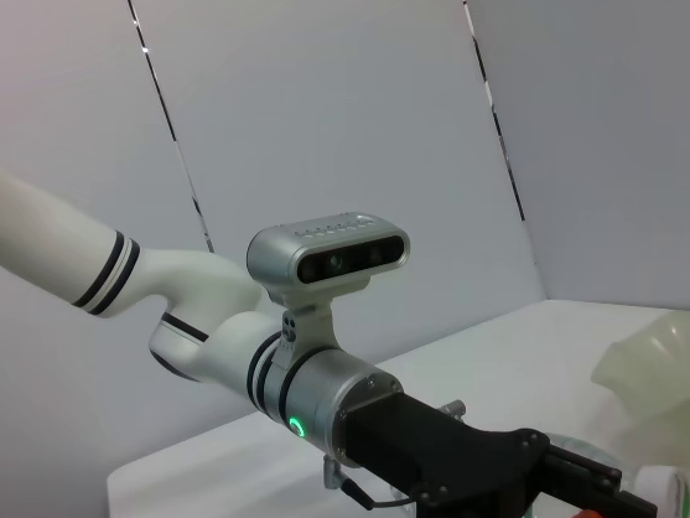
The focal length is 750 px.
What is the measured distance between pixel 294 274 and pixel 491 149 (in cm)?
62.6

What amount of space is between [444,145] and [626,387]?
1.677ft

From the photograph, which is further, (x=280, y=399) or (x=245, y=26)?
(x=245, y=26)

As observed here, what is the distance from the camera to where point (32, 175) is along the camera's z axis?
860 millimetres

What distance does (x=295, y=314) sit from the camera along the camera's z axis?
46.2 centimetres

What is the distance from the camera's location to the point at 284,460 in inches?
28.08

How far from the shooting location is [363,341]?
0.96 metres

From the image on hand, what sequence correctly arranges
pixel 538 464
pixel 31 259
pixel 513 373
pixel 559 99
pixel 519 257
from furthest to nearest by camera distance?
pixel 519 257 → pixel 559 99 → pixel 513 373 → pixel 31 259 → pixel 538 464

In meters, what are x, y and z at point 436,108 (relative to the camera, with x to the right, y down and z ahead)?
(0.118, -0.194, 0.968)

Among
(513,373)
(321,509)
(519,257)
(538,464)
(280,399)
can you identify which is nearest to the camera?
(538,464)

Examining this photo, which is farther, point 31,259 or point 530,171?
point 530,171

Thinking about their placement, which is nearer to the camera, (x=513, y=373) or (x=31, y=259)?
(x=31, y=259)

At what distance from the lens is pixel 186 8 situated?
89.5cm

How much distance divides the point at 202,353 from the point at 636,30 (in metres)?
0.52

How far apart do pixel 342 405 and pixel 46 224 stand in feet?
0.82

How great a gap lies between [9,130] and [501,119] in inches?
23.47

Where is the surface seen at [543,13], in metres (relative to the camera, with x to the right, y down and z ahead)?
(0.221, -0.274, 0.844)

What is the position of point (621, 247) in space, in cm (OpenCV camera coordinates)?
(31.1, -1.3, 85.1)

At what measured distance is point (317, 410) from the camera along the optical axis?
1.446 ft

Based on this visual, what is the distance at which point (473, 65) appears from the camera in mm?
977

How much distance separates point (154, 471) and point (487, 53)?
64.3 cm

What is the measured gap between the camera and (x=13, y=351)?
2.800 ft

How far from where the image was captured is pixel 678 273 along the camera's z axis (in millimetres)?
786
